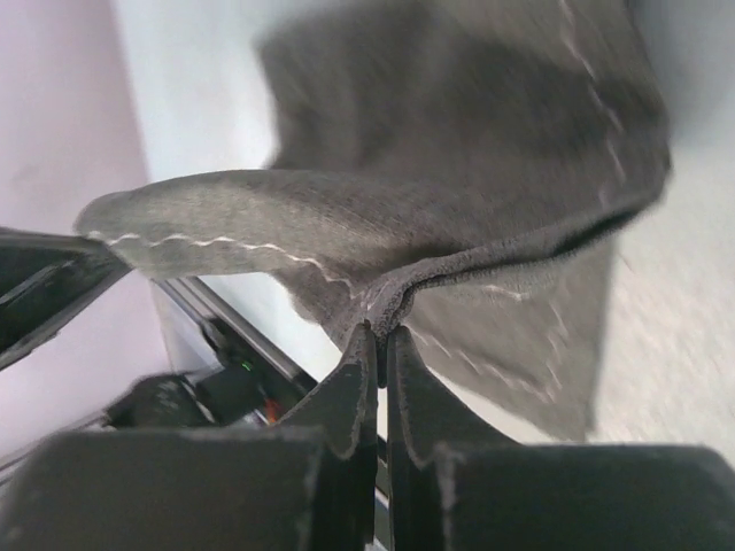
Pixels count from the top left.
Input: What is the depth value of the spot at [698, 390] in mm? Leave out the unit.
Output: 208
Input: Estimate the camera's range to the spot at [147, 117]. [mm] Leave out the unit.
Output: 568
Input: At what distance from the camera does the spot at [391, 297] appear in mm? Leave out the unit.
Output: 131
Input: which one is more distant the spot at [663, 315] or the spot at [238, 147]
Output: spot at [238, 147]
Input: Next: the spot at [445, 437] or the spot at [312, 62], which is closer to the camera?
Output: spot at [445, 437]
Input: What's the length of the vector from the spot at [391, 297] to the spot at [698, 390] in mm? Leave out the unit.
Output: 164
